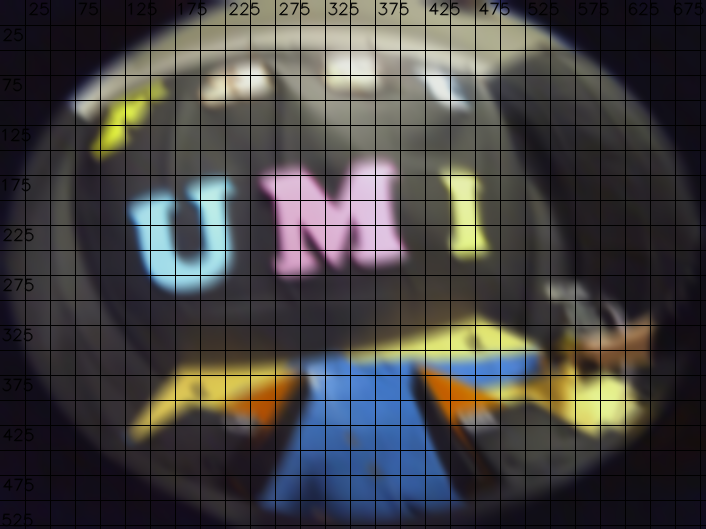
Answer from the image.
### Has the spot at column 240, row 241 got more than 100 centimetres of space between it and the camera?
no

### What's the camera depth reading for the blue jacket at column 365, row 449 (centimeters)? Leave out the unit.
30.8

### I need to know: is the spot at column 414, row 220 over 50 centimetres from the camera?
yes

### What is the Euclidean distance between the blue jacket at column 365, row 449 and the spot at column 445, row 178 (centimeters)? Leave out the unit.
84.4

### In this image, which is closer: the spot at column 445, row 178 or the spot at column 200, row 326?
spot at column 200, row 326

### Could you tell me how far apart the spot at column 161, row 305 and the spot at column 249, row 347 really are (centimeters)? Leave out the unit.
32.3

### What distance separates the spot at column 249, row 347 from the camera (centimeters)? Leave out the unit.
63.7

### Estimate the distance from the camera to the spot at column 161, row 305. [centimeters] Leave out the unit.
53.0

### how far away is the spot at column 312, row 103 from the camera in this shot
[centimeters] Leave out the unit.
55.3

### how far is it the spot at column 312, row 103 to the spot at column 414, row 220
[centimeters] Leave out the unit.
52.5

